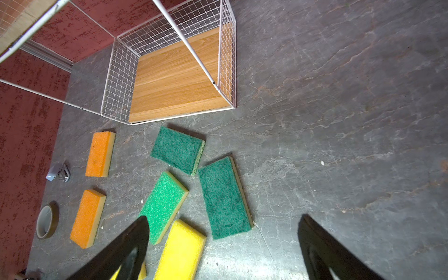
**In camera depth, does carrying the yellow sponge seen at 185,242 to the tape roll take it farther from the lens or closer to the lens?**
Farther

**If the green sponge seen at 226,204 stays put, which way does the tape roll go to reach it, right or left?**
Right

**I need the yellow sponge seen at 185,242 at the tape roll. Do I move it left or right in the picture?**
Left

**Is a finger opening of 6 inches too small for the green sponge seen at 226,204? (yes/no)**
No

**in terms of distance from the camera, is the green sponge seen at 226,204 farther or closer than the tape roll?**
Closer

